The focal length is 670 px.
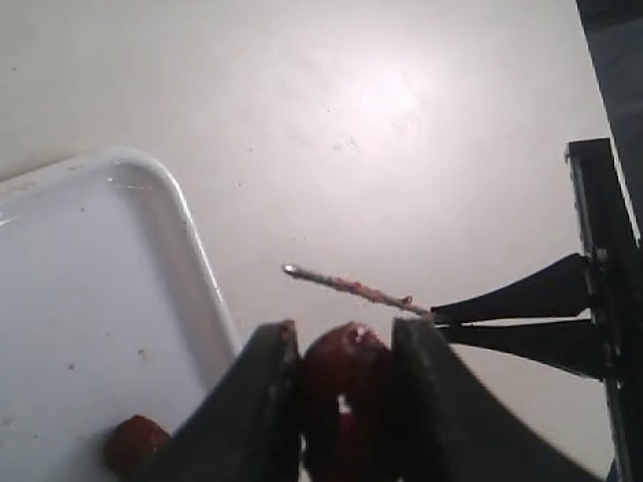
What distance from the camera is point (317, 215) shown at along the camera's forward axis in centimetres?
39.6

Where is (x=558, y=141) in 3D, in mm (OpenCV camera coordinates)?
(248, -104, 696)

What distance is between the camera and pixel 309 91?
402 mm

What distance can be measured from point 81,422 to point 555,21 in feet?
2.147

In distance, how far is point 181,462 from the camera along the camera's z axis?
0.254 feet

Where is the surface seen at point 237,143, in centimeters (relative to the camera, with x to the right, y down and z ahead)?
(-4.4, -5.2, 35.4)

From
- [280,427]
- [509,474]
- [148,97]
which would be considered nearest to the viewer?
[509,474]

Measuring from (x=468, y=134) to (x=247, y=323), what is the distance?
11.30 inches

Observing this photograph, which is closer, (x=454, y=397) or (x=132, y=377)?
(x=454, y=397)

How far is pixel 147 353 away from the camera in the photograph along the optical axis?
0.298 m

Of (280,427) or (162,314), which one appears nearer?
(280,427)

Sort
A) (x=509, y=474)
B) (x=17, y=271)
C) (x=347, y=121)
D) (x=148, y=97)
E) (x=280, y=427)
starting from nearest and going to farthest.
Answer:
(x=509, y=474) → (x=280, y=427) → (x=17, y=271) → (x=148, y=97) → (x=347, y=121)

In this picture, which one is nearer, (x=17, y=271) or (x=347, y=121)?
(x=17, y=271)

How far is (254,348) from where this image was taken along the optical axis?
106mm

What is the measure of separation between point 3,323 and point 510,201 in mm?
447

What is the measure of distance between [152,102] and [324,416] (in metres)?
0.240

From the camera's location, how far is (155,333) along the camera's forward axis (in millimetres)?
302

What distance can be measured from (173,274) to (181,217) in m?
0.027

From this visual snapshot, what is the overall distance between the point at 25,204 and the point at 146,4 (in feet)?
0.385

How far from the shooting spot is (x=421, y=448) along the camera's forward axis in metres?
0.098

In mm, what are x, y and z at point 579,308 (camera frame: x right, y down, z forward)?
(100, 26, 264)

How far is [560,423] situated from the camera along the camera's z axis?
2.018 ft

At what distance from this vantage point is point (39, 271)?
265 mm
